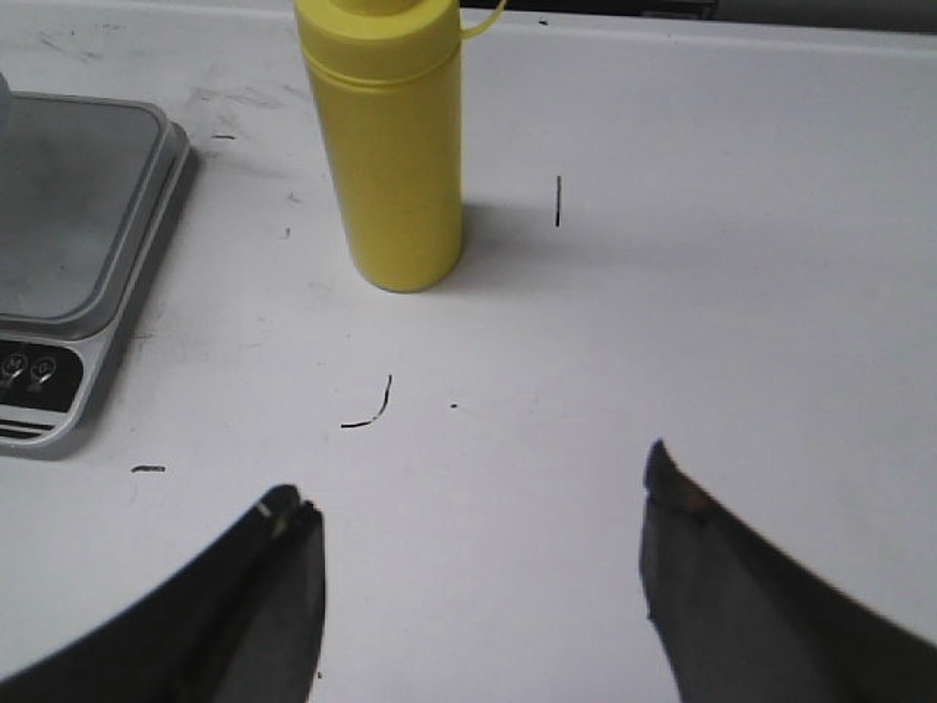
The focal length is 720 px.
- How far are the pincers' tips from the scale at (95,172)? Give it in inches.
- 13.8 in
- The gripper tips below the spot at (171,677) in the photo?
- no
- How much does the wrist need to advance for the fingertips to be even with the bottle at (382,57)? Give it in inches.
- 7.0 in
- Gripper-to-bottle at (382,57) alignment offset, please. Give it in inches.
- 1.3 in left and 2.9 in up
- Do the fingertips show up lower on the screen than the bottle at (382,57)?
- yes
